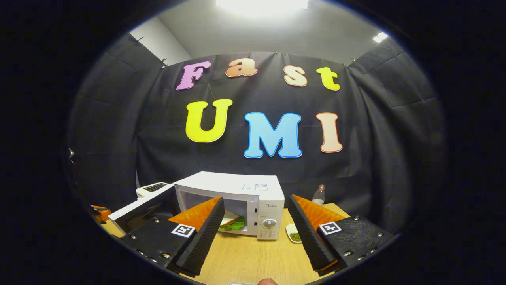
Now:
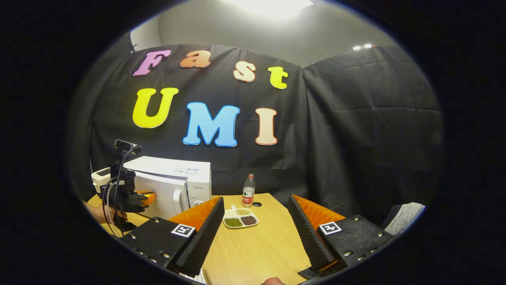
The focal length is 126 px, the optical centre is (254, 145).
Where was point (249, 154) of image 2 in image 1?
[315, 164]
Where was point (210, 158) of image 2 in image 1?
[275, 171]
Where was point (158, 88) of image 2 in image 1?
[209, 101]
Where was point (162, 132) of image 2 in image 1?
[221, 145]
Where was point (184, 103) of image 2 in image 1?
[241, 115]
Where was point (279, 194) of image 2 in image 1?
[343, 203]
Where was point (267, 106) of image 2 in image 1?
[327, 110]
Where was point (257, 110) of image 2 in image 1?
[317, 115]
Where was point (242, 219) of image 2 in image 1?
hidden
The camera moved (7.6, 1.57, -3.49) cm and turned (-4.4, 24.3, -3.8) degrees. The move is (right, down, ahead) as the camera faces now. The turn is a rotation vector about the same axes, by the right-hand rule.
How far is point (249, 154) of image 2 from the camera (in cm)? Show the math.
Same point in image 1: (315, 164)
Lens distortion: too large to triangulate
Depth by eye ≈ 81.0 cm
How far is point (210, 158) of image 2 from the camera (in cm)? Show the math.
Same point in image 1: (275, 171)
Lens distortion: small
With the camera's turn undone = (275, 171) rotated by (4.4, -24.3, 3.8) degrees = (219, 161)
Parallax in x = 219 − 210 = 9 px, too small to triangulate
Depth by eye ≈ 72.4 cm
